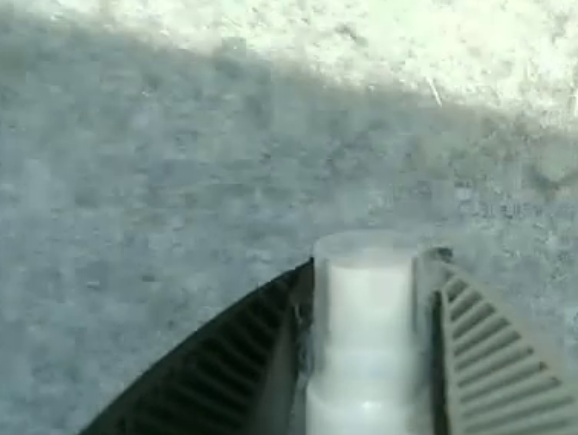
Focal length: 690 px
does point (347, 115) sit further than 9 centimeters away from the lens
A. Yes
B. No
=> A. Yes
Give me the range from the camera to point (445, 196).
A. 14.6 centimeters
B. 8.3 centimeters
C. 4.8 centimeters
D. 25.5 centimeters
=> A. 14.6 centimeters
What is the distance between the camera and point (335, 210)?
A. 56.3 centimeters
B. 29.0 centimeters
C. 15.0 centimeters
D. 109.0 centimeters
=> C. 15.0 centimeters
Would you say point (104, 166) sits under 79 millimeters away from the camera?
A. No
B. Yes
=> A. No
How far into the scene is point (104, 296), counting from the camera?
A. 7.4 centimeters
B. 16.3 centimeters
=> B. 16.3 centimeters
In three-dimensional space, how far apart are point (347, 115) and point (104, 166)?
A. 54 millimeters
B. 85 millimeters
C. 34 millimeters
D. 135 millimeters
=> A. 54 millimeters
